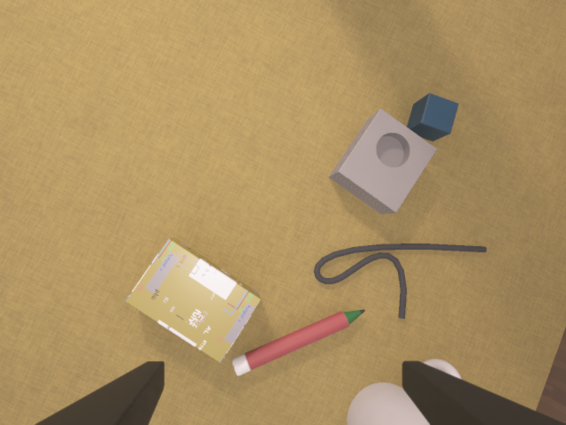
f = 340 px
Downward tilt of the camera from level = 80 deg
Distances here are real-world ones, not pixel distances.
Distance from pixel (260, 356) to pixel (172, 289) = 11.0 centimetres
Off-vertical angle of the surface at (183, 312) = 90 deg
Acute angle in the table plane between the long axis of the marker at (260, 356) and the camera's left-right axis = 22 deg
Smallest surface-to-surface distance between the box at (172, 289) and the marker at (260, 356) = 1.3 centimetres
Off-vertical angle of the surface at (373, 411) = 4 deg
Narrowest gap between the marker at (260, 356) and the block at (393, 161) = 10.3 centimetres
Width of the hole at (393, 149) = 3.5 centimetres
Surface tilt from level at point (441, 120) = 0 deg
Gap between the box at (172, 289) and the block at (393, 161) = 14.4 centimetres
